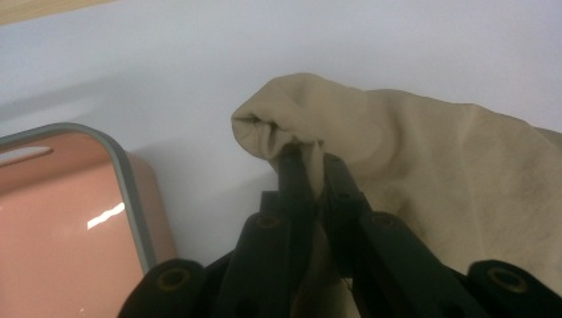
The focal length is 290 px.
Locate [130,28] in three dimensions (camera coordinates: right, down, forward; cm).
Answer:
(-15.1, -13.1, 28.8)

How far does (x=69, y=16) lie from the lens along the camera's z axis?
0.28m

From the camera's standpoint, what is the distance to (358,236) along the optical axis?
7.2cm

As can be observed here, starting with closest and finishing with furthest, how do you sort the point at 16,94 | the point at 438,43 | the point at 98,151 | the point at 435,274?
the point at 435,274
the point at 98,151
the point at 16,94
the point at 438,43

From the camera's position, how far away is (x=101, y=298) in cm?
25.3

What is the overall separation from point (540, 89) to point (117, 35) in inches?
18.19

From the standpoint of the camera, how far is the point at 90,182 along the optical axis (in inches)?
10.40

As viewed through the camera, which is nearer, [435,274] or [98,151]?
[435,274]

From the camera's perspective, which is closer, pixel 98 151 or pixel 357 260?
pixel 357 260

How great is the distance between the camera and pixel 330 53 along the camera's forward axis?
30.4 cm

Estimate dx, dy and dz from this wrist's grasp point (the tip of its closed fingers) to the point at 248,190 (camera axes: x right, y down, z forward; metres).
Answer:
(-0.041, 0.024, 0.167)

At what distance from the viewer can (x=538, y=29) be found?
1.088ft

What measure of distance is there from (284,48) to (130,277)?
0.875ft

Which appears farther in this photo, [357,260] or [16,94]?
[16,94]

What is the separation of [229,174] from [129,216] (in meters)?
0.12

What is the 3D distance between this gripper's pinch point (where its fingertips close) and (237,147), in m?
0.18

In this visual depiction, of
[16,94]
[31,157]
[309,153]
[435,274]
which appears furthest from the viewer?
[16,94]

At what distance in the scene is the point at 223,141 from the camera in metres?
0.28

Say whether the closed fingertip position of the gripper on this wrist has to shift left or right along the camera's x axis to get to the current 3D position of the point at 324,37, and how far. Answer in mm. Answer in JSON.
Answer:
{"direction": "right", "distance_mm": 37}

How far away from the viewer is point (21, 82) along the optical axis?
0.27m

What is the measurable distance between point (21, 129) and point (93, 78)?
0.08m

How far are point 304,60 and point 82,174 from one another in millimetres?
241

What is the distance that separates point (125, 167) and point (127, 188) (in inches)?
0.58

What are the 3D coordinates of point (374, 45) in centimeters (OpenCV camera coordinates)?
(10.3, -12.2, 31.0)

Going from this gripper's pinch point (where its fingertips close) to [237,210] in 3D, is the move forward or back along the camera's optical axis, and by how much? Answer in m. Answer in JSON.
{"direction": "forward", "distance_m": 0.164}

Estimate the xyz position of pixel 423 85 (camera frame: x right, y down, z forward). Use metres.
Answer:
(0.156, -0.079, 0.310)

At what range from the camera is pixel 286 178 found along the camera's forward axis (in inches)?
3.72
